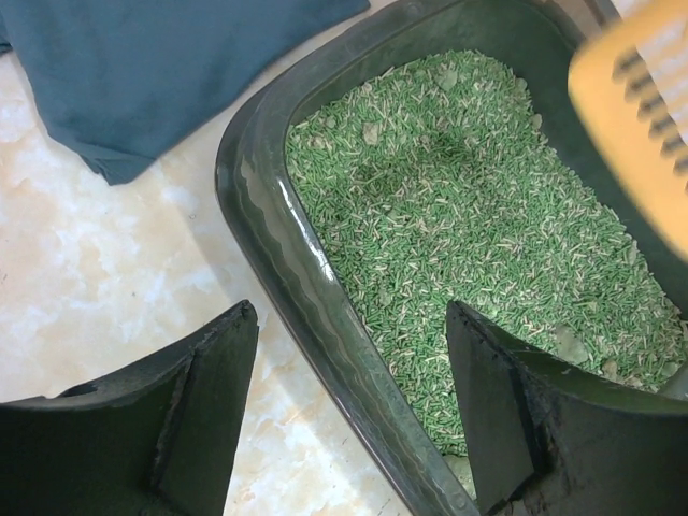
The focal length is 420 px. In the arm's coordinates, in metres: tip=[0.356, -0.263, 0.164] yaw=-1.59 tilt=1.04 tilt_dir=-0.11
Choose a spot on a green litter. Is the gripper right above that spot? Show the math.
Green litter: pixel (438, 198)
Where the gripper would land: (338, 316)
Gap right in the picture ≈ 0.075 m
Gap up in the picture ≈ 0.083 m
Picture right, in the arm's axes = (cos(yaw), sin(yaw)) = (cos(-1.59), sin(-1.59)) = (-0.019, -1.000)
Picture up, in the arm's axes = (-sin(yaw), cos(yaw)) = (1.000, -0.019)
Move = gap right × picture right + gap up × picture up = 0.075 × (-0.019, -1.000) + 0.083 × (1.000, -0.019) = (0.082, -0.077) m
New position = tip + move = (0.356, -0.263) + (0.082, -0.077) = (0.438, -0.340) m
Distance to move = √(0.082² + (-0.077)²) = 0.112 m
Lined up (within 0.02 m)? 0.112 ≥ 0.02, so no
